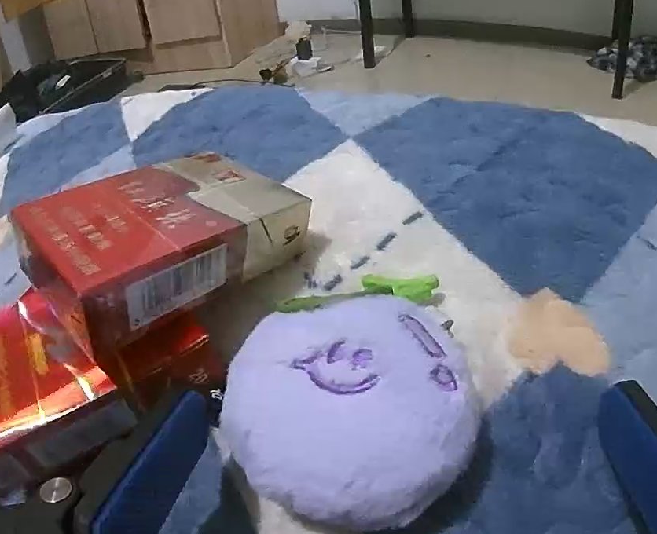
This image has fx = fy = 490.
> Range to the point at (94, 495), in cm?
Roughly 7 centimetres
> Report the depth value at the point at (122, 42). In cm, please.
Roughly 206 centimetres
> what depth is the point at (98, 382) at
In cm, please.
Roughly 12 centimetres
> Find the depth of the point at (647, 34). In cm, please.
Roughly 146 centimetres
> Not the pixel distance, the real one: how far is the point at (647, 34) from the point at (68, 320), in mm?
Roughly 2066 millimetres
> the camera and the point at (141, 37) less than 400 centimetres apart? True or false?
True
